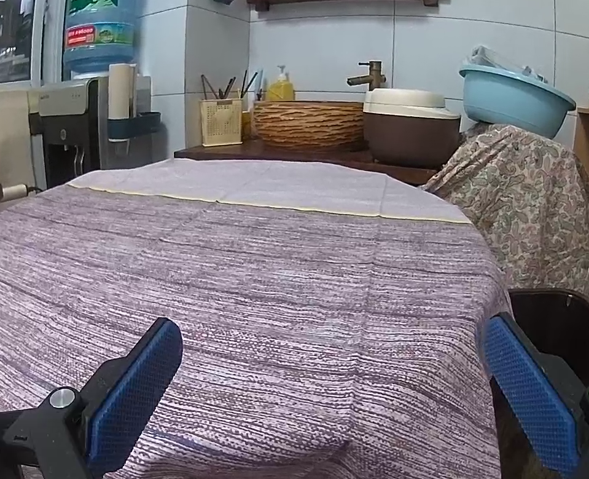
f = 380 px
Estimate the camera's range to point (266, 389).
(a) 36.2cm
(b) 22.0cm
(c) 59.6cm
b
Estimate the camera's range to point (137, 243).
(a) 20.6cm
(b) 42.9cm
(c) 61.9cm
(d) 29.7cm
b
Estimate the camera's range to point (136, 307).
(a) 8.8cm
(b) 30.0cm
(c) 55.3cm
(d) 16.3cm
b
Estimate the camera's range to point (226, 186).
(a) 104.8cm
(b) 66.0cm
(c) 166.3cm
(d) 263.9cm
b
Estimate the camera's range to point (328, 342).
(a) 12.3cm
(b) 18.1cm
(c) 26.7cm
c
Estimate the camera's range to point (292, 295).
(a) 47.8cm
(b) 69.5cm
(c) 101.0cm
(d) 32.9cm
d
